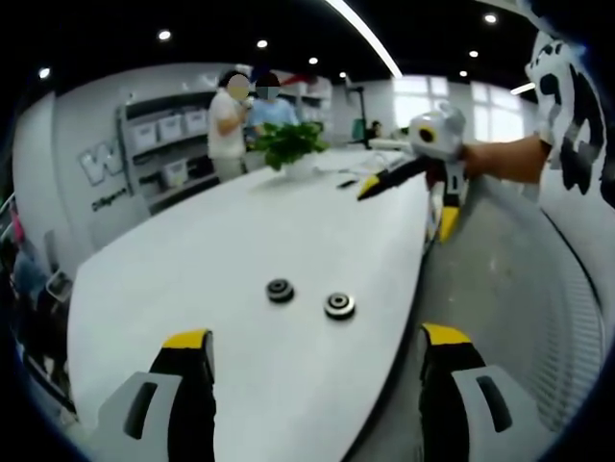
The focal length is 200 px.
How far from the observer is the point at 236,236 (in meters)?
0.522

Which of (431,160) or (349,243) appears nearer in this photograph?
(431,160)

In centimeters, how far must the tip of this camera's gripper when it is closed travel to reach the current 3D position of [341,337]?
14.5

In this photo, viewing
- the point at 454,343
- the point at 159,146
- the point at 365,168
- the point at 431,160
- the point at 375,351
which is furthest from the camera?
the point at 159,146

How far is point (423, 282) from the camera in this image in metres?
0.325

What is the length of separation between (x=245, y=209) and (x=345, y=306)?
0.559m

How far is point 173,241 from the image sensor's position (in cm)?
55.4

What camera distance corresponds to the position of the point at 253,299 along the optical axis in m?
0.313

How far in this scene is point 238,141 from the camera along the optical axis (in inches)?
58.63

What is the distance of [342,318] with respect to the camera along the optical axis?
25.9 centimetres

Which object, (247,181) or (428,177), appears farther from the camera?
(247,181)

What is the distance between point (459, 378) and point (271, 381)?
0.206 m

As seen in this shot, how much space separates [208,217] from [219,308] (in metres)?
0.507

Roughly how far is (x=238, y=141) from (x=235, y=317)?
62.64 inches

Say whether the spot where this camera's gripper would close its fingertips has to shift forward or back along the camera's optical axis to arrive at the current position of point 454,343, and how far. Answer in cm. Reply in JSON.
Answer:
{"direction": "back", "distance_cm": 3.9}

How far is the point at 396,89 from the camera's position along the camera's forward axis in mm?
3712

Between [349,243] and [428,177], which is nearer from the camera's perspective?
[428,177]

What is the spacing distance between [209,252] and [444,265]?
511 mm

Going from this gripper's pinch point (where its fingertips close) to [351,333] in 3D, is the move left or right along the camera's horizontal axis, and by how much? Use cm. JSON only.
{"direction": "right", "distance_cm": 4.7}

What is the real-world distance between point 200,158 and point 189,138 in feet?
1.251

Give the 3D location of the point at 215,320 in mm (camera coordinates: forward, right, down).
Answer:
(275, -151, 131)

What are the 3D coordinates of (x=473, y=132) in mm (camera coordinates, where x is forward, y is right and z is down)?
(3112, 3650, -2371)

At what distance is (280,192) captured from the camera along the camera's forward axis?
84.0cm

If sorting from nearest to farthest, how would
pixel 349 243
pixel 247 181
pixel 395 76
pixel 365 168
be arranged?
pixel 349 243 < pixel 365 168 < pixel 247 181 < pixel 395 76

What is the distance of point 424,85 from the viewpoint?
10.748 ft

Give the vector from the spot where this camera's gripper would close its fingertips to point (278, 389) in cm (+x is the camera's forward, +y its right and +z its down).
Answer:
(6.4, -4.2, 11.1)

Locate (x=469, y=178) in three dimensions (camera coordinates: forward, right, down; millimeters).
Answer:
(248, 252, -94)
